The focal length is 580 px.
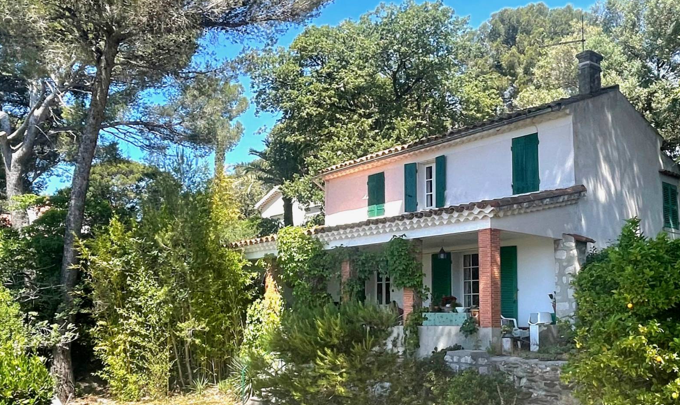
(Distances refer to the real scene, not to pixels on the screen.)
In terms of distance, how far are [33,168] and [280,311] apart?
50.9 feet

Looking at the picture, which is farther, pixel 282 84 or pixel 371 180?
pixel 282 84

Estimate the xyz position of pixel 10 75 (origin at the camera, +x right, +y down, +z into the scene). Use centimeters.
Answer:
(-1074, -416, 1968)

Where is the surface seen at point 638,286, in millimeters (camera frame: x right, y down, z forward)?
(3131, 878, 5875)

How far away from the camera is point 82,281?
14.6 meters

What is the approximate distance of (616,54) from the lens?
21.0 m

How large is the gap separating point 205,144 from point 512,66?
26375 millimetres

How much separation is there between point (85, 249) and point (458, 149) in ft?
31.2

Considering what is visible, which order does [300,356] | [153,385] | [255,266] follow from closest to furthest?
[300,356] → [153,385] → [255,266]

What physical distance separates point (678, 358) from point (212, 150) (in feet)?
51.1

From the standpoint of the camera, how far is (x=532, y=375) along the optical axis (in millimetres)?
8723

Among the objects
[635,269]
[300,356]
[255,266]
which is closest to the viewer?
[635,269]

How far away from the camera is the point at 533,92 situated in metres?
24.6

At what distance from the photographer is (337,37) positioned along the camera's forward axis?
25.9 meters

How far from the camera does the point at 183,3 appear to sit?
13.7m

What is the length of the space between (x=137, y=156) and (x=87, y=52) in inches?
229

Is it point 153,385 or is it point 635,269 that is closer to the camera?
point 635,269

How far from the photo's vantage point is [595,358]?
600 cm

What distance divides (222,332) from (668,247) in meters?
11.1

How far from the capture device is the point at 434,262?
15.0 meters

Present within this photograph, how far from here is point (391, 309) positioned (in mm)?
9442

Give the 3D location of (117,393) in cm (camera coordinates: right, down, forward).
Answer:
(-524, 451, 1389)

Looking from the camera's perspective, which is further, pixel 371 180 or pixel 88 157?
pixel 371 180
